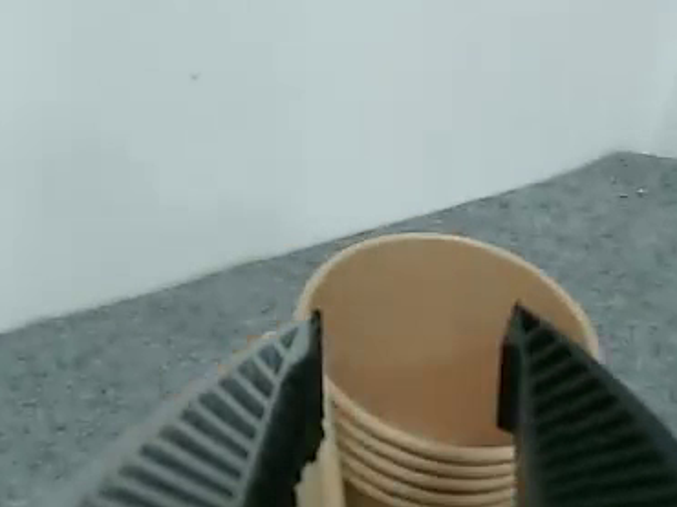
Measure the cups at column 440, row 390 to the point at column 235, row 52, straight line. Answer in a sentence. It comes to 232 mm.
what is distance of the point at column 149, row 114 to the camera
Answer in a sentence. The camera is 412 mm from the point at column 149, row 114.
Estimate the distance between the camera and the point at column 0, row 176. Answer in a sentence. It's about 394 mm away.
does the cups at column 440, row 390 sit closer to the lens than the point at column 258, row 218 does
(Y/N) Y
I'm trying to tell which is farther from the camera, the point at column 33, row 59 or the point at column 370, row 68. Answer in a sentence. The point at column 370, row 68 lies farther out.
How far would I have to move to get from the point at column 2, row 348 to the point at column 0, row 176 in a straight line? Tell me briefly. 98 mm or so.
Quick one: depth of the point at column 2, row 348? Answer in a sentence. The depth is 442 mm.
